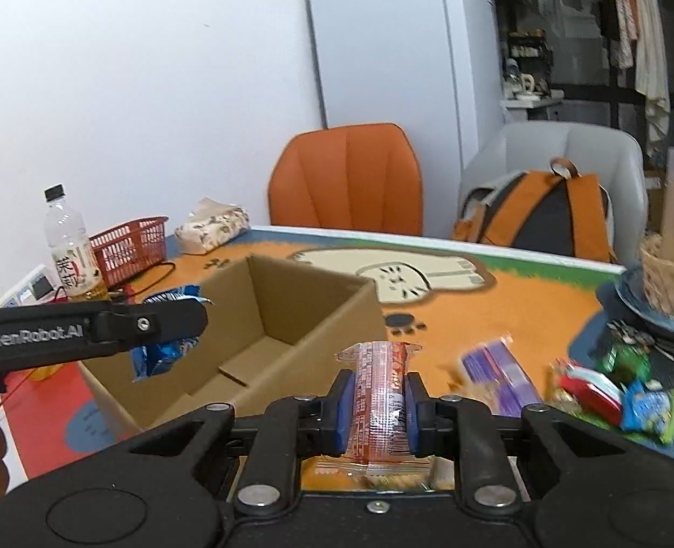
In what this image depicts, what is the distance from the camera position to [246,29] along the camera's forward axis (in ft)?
3.454

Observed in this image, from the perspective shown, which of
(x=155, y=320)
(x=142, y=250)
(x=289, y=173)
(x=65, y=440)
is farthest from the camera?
(x=289, y=173)

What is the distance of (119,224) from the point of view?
2.882 feet

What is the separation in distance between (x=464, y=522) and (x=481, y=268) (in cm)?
51.8

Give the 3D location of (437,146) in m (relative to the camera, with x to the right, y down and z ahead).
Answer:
(0.305, -0.395, 1.178)

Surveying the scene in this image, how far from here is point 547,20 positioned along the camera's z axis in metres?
2.470

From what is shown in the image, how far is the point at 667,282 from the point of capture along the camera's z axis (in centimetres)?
30.1

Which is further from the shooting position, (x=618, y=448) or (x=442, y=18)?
(x=442, y=18)

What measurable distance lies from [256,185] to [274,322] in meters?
0.880

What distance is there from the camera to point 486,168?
92.5cm

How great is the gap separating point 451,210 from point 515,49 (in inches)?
88.28

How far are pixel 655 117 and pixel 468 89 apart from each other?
177.2 cm

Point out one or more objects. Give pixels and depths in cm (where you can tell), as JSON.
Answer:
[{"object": "table", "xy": [529, 305], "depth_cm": 42.9}, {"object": "red-and-clear packet", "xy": [380, 404]}]

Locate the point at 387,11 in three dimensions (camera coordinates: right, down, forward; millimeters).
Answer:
(137, -824, 1061)

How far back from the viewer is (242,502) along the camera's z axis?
0.055 meters

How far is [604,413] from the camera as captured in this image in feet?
0.825

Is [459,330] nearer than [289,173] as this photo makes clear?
Yes

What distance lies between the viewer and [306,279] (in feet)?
1.187
